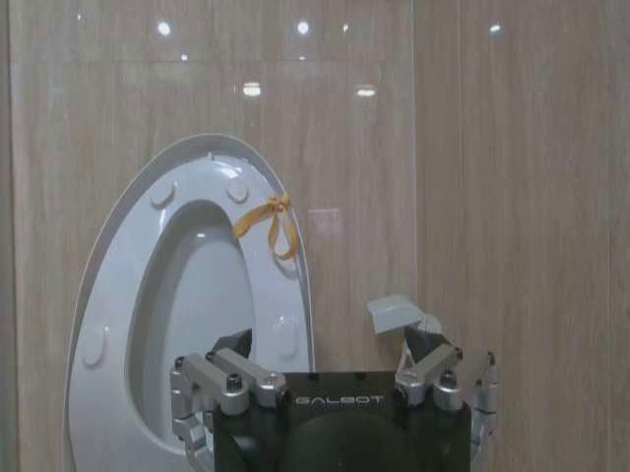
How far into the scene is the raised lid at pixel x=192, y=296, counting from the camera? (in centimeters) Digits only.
57.2
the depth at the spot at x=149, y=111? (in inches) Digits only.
32.6
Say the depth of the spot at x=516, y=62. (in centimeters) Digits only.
43.6
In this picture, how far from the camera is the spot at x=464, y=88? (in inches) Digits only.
22.9
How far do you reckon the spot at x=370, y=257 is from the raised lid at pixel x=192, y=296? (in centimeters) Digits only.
44.3
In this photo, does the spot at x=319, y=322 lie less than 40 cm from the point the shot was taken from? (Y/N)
N
